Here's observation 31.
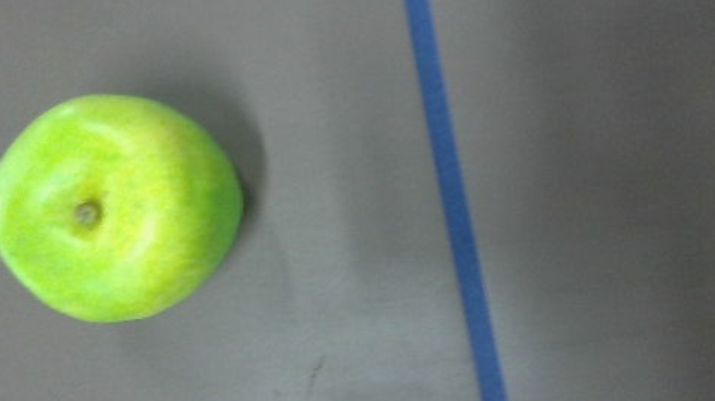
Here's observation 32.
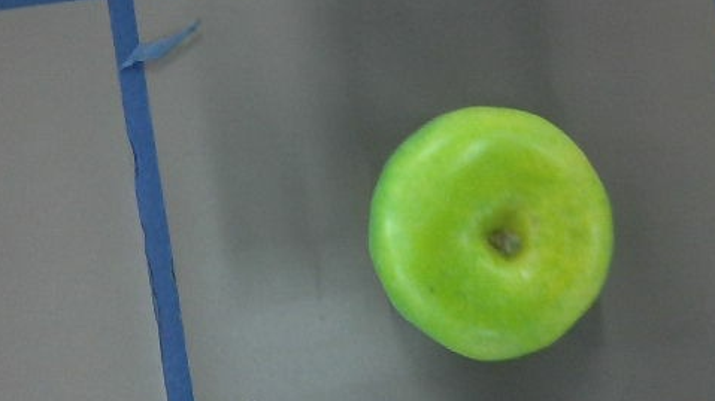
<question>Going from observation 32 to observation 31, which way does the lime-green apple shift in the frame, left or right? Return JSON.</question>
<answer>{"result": "left"}</answer>
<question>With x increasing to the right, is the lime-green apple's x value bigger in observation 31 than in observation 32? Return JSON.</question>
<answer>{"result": "no"}</answer>
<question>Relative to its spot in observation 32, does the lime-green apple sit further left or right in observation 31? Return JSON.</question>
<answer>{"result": "left"}</answer>
